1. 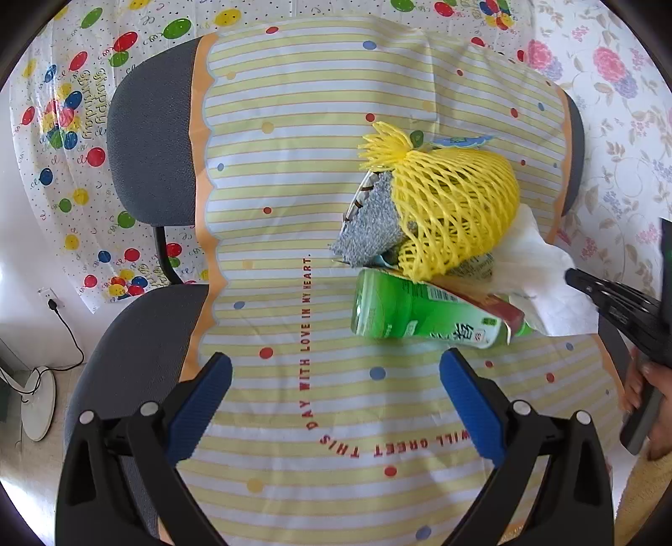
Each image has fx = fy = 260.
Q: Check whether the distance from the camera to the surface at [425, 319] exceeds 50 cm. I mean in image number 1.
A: nope
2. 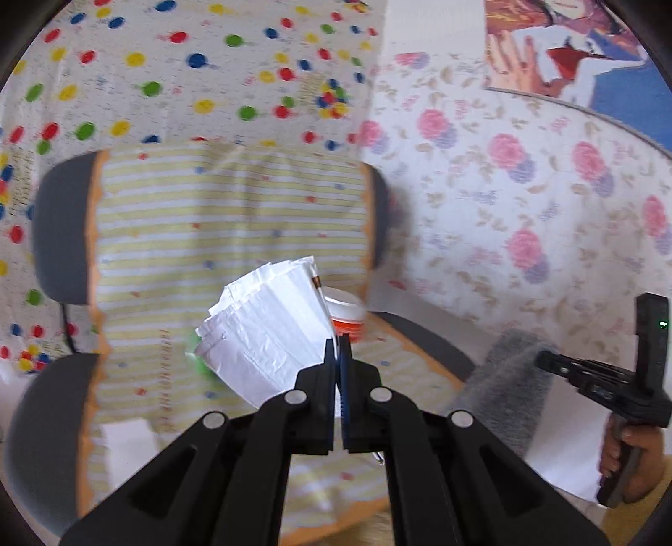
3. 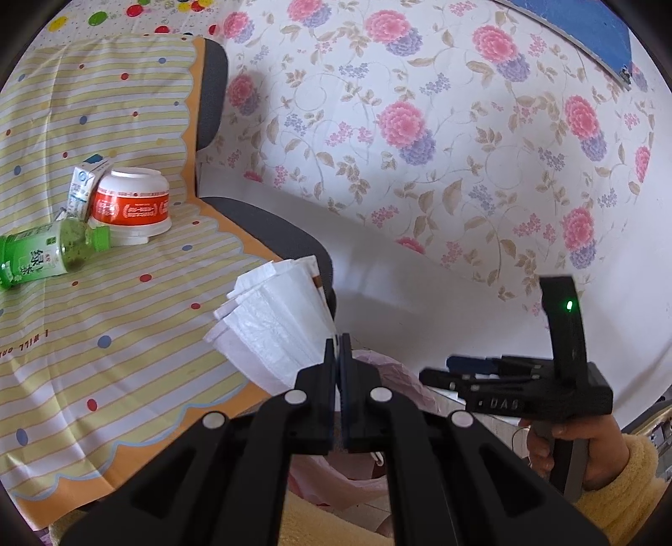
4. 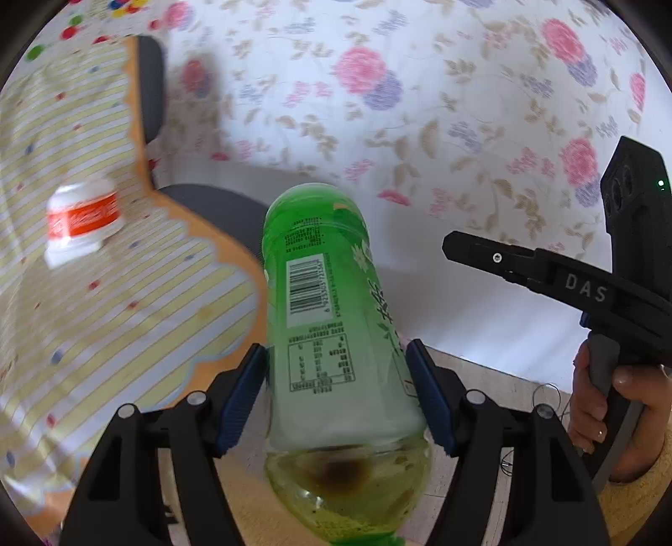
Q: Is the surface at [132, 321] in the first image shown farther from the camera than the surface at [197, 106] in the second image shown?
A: nope
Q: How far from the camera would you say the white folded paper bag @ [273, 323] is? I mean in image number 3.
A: about 14.3 cm
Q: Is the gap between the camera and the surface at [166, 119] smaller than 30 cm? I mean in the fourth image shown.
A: nope
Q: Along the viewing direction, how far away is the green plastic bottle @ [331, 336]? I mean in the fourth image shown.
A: about 9.5 cm
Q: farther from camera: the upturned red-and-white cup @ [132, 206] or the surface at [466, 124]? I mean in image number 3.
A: the surface at [466, 124]
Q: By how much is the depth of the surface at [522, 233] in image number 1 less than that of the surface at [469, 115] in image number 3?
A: 18.2 cm
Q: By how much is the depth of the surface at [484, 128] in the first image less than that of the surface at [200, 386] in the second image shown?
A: 5.1 cm
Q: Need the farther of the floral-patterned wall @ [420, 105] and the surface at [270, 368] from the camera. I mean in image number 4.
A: the floral-patterned wall @ [420, 105]
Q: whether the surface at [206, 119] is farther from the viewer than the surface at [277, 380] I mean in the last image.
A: yep
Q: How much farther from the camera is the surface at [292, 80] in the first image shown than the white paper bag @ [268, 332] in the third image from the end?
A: 6.9 cm
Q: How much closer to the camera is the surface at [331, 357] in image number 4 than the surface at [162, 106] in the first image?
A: 12.5 cm
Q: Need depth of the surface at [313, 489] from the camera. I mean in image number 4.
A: about 6.5 cm
